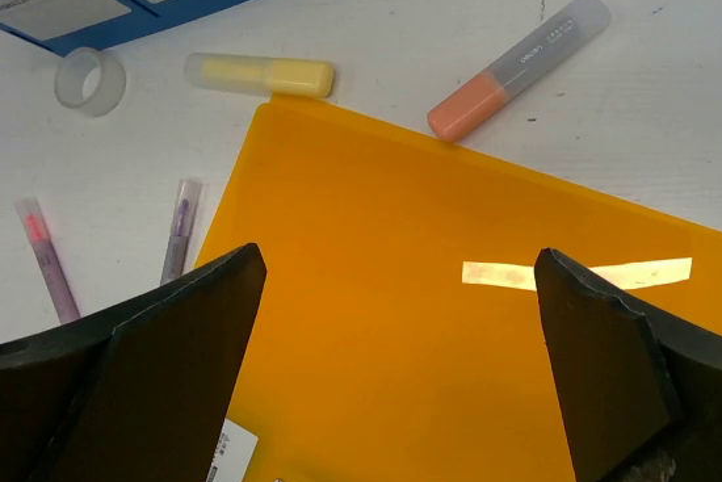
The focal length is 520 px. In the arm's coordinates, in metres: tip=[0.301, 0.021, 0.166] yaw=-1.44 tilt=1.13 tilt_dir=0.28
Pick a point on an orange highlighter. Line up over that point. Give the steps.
Orange highlighter: pixel (519, 63)
Spot straight below the gripper: (487, 286)
Error right in the image ≈ 0.023 m
Error up in the image ≈ 0.123 m
Image right, in the arm's axes = (cos(yaw), sin(yaw)) = (cos(-1.44), sin(-1.44)) = (0.130, -0.991)
Image up, in the arm's axes = (-sin(yaw), cos(yaw)) = (0.991, 0.130)
Move = error right × image right + error up × image up = 0.023 × (0.130, -0.991) + 0.123 × (0.991, 0.130) = (0.125, -0.007) m
New position = tip + move = (0.301, 0.021) + (0.125, -0.007) = (0.426, 0.014) m
Length of the move = √(0.125² + (-0.007)²) = 0.125 m
Lined up before moving (within 0.02 m)? 0.125 ≥ 0.02, so no
